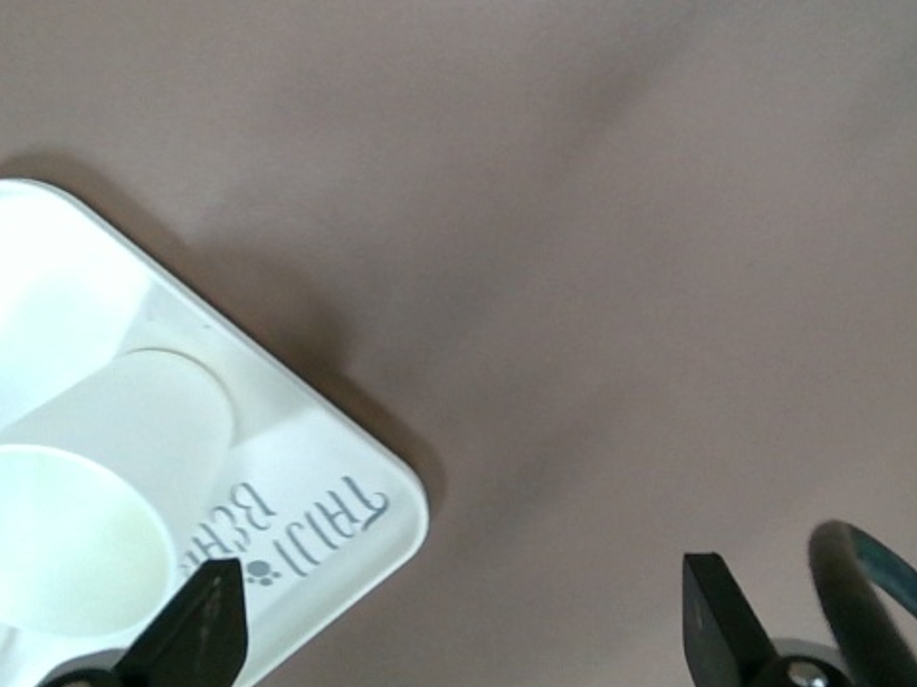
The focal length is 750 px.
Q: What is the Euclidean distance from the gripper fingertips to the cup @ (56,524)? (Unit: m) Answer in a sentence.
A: From the fingertips, the distance to the cup @ (56,524) comes to 0.184 metres.
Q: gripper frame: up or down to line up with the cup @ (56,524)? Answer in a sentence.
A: For pointing at the cup @ (56,524), the required vertical shift in the gripper frame is down.
